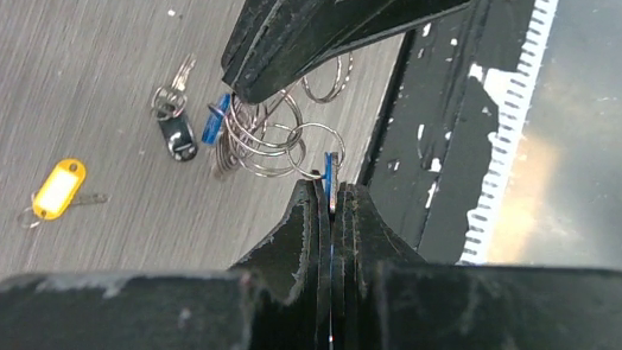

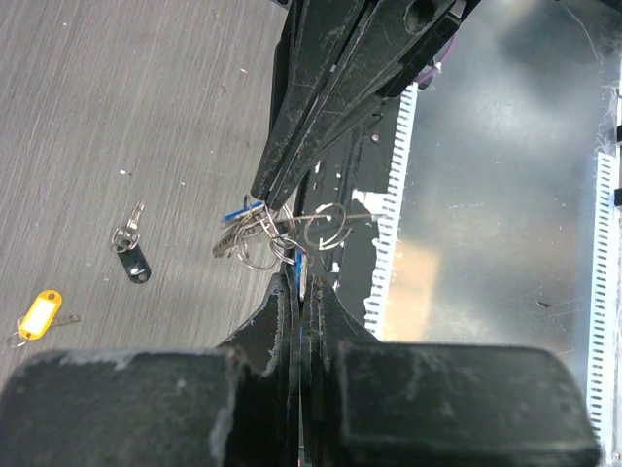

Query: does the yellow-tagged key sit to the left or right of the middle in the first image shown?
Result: Left
